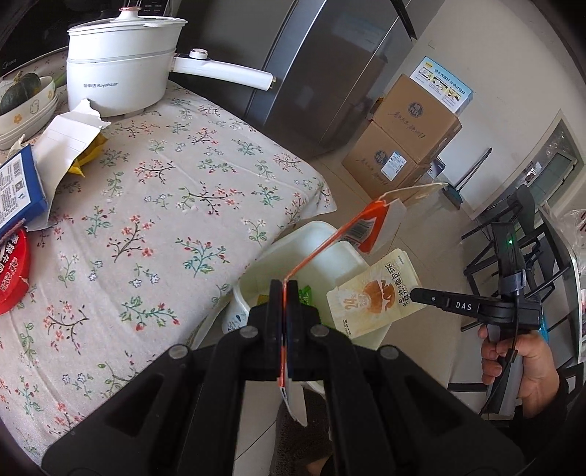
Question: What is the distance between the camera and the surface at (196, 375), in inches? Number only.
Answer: 2.5

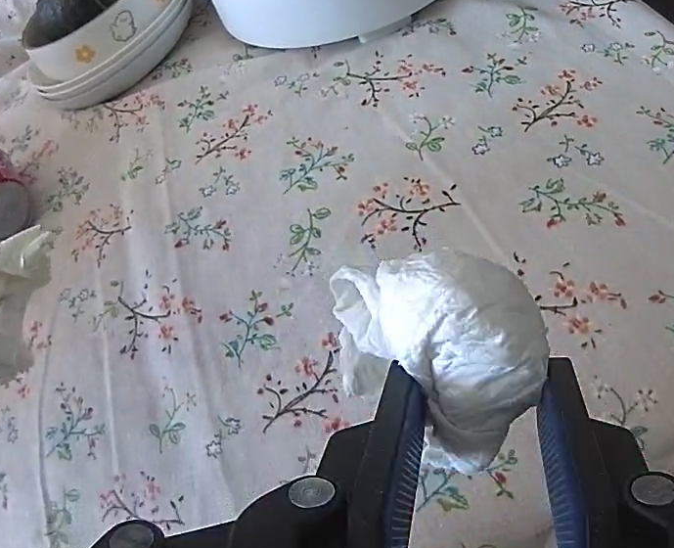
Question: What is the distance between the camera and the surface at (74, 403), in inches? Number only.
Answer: 12.9

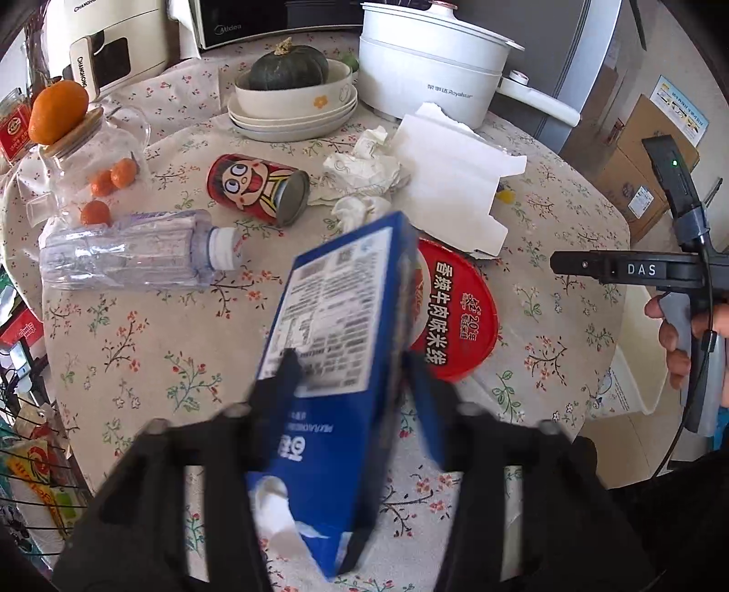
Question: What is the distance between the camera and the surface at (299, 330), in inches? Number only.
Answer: 5.7

